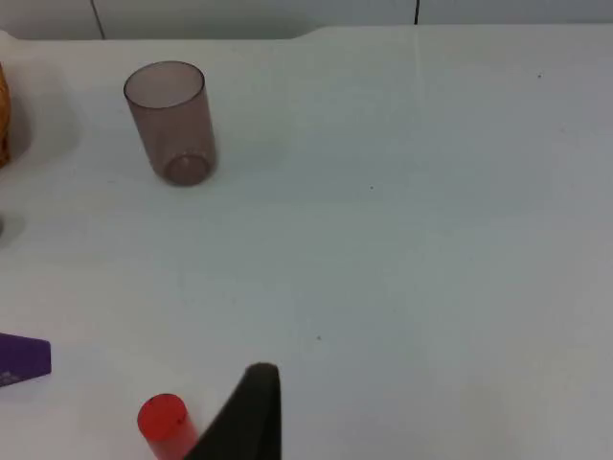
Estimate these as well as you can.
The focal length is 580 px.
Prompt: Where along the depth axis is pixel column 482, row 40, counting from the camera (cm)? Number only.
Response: 70.7

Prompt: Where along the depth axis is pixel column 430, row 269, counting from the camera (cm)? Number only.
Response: 48.6

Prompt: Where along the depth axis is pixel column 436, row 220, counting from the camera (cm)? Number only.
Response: 52.1

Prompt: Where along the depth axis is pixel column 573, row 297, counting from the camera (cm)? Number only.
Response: 46.5

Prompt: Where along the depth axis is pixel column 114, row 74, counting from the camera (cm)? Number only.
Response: 68.8

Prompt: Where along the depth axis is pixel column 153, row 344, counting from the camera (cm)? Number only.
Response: 45.0

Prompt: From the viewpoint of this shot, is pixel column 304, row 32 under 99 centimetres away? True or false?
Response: True

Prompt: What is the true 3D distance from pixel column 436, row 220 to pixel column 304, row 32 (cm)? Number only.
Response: 37.5

